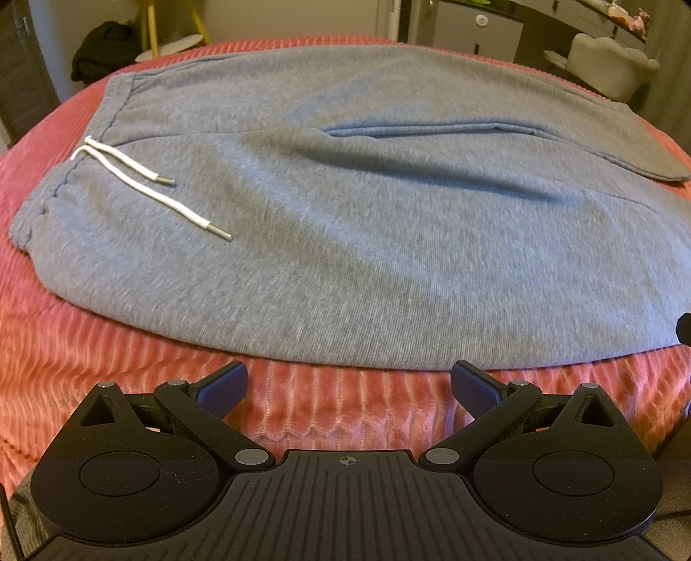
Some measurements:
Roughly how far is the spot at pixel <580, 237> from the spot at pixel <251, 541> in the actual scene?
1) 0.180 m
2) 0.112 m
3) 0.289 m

3)

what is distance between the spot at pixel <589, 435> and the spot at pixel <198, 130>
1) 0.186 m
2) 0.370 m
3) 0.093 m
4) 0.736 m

2)

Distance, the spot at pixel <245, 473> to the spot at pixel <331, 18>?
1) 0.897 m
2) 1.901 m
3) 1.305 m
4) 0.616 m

2)

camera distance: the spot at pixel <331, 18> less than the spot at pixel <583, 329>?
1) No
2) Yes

1)

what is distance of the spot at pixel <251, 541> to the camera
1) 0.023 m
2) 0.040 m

2)

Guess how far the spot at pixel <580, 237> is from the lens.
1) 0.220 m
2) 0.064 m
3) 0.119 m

1)

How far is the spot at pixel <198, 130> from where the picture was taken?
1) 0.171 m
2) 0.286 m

2)

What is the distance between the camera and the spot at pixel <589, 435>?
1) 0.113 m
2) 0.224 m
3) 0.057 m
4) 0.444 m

3)

